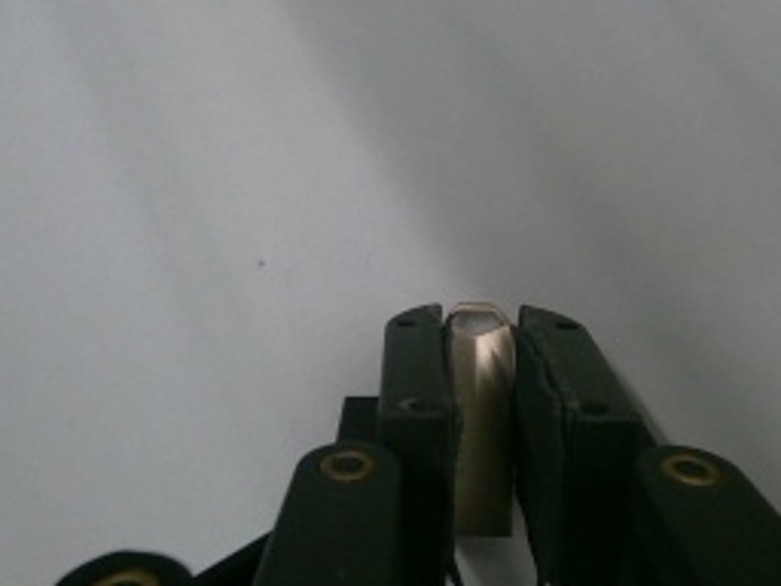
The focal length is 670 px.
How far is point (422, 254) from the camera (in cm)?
12.4
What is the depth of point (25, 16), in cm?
14.5
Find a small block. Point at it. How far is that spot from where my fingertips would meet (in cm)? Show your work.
Where the fingertips would meet: pixel (466, 349), depth ≈ 11.2 cm
Small block: pixel (477, 404), depth ≈ 9.0 cm
Ahead = object depth - fingertip depth = 9.0 - 11.2 = -2.2 cm
Right of the fingertips ≈ 0.0 cm
Down from the fingertips ≈ 0.6 cm
Total distance = √(ahead² + right² + down²) = √((-2.2)² + 0.0² + 0.6²) = 2.3 cm
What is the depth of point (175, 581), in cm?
5.6
